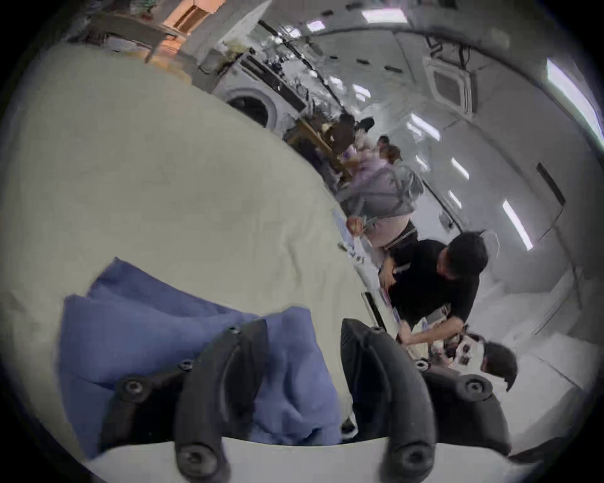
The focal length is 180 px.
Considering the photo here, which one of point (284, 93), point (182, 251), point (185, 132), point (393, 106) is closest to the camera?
point (182, 251)

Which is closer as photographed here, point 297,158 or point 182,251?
point 182,251

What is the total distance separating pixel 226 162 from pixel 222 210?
16.1 centimetres

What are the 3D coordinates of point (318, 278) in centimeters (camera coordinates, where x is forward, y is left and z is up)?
(37.0, -3.3, -7.6)

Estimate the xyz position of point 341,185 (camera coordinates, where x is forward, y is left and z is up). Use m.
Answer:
(1.497, -0.342, 0.492)

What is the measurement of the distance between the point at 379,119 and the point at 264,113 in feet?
20.370

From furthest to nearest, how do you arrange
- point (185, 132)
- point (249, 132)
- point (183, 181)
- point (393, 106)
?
point (393, 106) → point (249, 132) → point (185, 132) → point (183, 181)

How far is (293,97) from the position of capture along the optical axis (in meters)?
0.944

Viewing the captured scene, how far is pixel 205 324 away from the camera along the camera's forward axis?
0.140 meters

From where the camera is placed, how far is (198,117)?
35.6 centimetres

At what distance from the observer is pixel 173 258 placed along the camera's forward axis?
15.7cm

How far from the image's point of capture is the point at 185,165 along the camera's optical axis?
0.237m

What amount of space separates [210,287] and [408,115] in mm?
7985

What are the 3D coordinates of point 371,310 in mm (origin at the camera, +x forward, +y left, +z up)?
(495, -209, -208)

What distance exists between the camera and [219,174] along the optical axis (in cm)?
30.0

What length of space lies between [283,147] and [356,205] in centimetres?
69.6

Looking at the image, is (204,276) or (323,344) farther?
(323,344)

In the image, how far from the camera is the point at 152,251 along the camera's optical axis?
140mm

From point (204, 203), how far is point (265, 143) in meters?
0.555

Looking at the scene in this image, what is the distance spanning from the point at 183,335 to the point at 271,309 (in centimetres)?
12.4

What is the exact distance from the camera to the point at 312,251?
0.419 m

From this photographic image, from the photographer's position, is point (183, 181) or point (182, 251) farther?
point (183, 181)

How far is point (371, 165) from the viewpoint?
4.357ft
